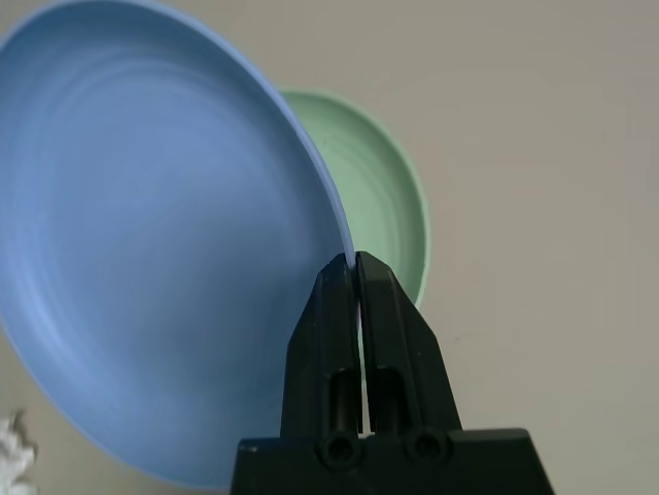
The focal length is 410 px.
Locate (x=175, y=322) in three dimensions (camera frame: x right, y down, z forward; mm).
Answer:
(-62, 32, 169)

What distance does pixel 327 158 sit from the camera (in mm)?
237

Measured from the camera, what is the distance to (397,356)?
0.086 metres

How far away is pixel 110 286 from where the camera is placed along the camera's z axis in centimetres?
17.4

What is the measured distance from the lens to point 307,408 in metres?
0.080

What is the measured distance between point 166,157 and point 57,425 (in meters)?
0.217

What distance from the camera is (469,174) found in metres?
0.226

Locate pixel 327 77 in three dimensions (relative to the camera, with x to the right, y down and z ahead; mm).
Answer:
(3, -109, 261)

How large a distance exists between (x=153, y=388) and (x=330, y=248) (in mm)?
106

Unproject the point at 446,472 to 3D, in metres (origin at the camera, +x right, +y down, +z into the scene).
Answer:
(0.018, 0.032, 0.057)

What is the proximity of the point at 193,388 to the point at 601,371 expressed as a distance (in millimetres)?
190

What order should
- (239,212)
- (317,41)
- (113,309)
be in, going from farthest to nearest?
(317,41), (113,309), (239,212)

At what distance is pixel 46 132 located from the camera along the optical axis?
0.522 ft

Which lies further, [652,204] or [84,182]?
[652,204]

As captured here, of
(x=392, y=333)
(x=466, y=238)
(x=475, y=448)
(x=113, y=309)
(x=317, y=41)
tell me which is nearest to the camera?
(x=475, y=448)

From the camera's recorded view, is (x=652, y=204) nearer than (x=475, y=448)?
No

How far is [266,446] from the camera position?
6.2 cm

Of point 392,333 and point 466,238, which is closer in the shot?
point 392,333

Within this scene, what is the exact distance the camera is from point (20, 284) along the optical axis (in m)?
0.179

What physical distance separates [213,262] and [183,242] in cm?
1.4

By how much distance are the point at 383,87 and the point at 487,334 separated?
0.516 ft

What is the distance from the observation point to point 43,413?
26.5cm

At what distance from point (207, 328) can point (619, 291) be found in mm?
195
